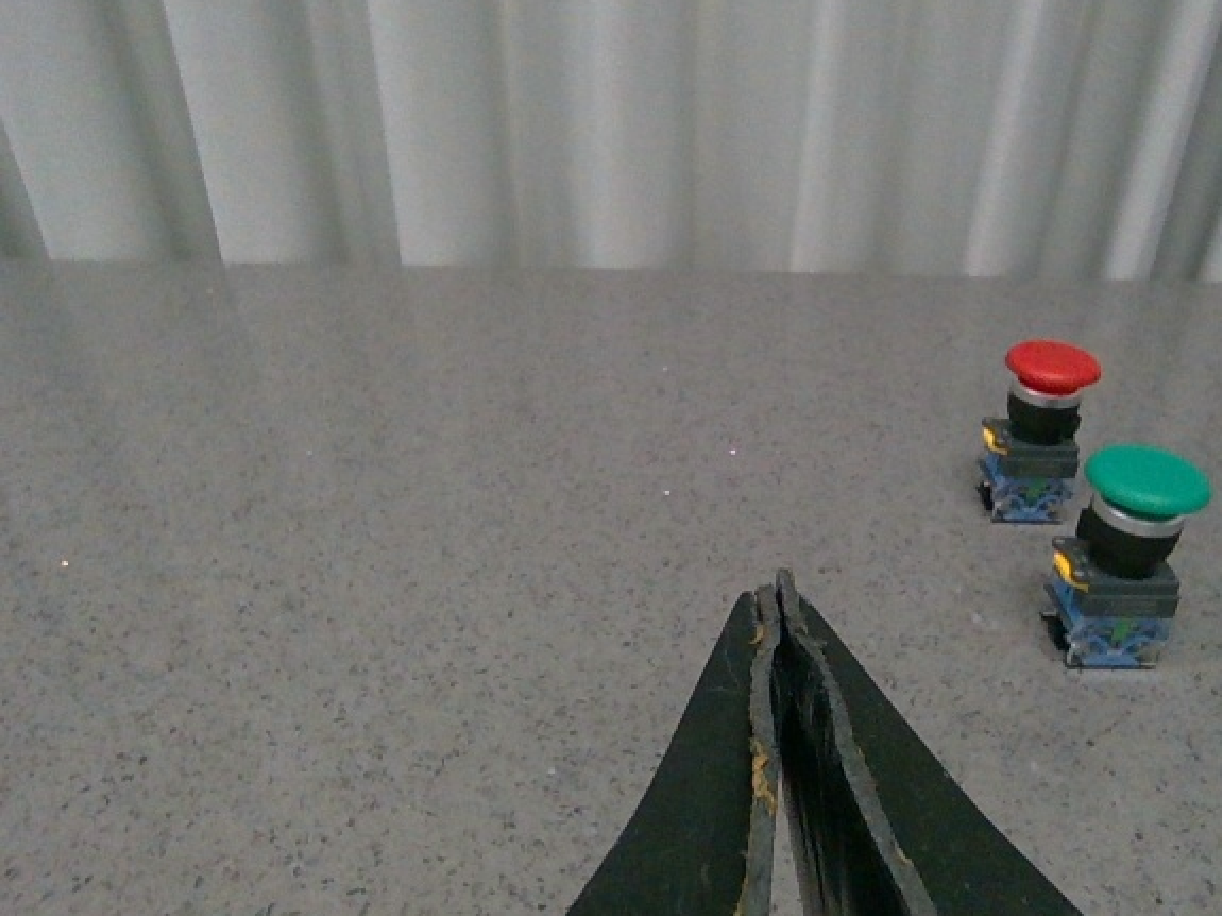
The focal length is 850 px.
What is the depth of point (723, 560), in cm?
35.7
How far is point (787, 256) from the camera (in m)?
0.691
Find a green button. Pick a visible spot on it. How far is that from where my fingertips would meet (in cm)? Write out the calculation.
Where the fingertips would meet: at (753, 607), depth ≈ 10.2 cm
Green button: at (1150, 481), depth ≈ 27.7 cm
Forward = object depth - fingertip depth = 27.7 - 10.2 = 17.5 cm
Right of the fingertips ≈ 14.6 cm
Down from the fingertips ≈ -0.4 cm
Distance = √(forward² + right² + down²) = √(17.5² + 14.6² + (-0.4)²) = 22.8 cm
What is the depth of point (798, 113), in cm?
63.7
